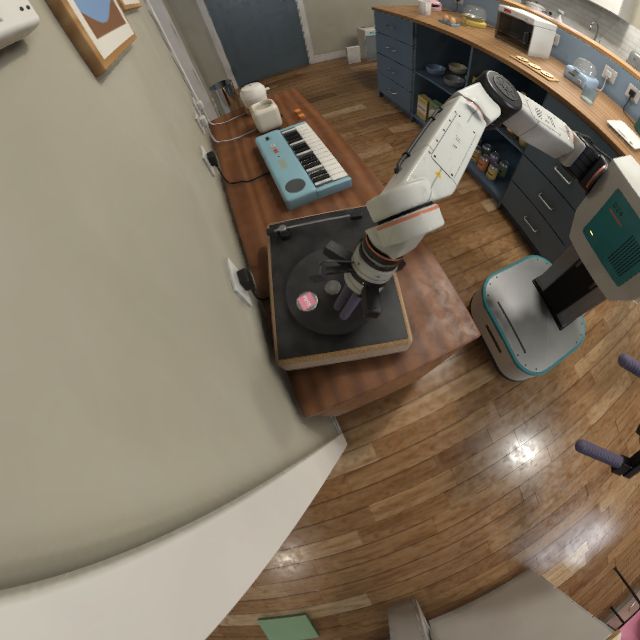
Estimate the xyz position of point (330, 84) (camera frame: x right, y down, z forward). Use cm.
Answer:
(10.6, -238.0, 224.9)

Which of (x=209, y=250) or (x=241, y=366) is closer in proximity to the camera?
(x=241, y=366)

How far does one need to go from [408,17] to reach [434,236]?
1.520 m

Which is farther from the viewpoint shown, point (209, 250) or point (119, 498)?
point (209, 250)

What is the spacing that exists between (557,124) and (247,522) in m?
0.896

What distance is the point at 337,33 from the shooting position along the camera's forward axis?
2204mm

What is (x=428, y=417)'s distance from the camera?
3.949 feet

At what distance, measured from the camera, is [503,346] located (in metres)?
1.037

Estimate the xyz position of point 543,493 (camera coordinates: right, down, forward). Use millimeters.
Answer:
(1119, 869, 956)

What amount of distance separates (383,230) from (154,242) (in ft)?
0.867

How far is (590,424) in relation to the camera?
1.006m

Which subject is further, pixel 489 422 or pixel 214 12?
pixel 214 12

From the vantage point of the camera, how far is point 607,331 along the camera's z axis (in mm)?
1136

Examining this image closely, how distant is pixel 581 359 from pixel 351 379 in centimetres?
147.8

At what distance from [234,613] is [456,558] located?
3.989ft

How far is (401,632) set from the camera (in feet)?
2.167

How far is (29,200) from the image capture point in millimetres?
100

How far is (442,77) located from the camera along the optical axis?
136.4cm

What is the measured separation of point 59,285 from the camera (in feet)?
0.392

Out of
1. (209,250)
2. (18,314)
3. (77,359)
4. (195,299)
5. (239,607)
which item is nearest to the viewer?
(18,314)

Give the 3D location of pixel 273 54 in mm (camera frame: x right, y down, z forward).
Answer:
(-529, -3019, 2281)

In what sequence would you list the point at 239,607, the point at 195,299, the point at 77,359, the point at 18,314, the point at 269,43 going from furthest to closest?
the point at 269,43 > the point at 239,607 > the point at 195,299 > the point at 77,359 > the point at 18,314

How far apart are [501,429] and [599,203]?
3.501 feet
